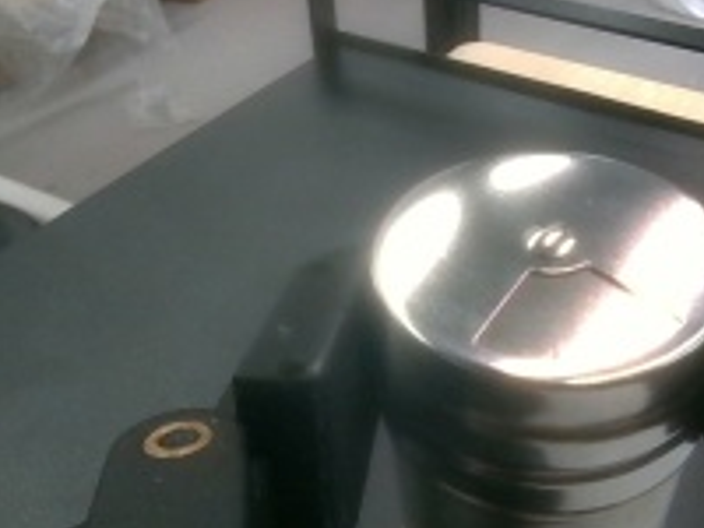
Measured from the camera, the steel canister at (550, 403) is 0.06 metres away.
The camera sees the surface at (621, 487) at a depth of 0.07 metres.
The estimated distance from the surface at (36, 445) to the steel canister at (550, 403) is 0.14 metres.
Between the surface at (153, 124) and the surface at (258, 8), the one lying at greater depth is the surface at (258, 8).
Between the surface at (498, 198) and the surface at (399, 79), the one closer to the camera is the surface at (498, 198).
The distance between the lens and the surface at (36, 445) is 0.17 metres.
